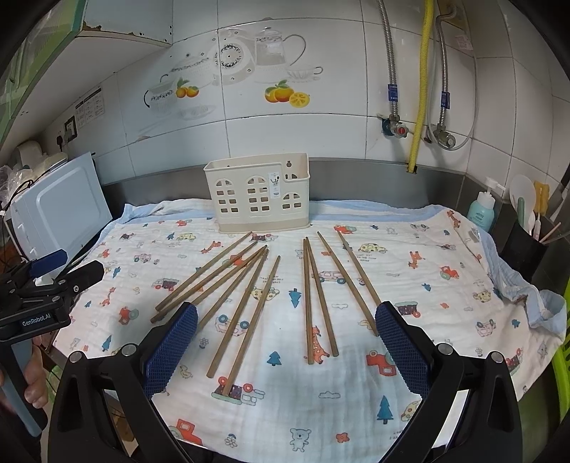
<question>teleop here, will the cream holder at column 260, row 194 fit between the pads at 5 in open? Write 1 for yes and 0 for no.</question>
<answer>0</answer>
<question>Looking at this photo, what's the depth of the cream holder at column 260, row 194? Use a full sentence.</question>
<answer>In camera coordinates, the cream holder at column 260, row 194 has a depth of 39.8 cm.</answer>
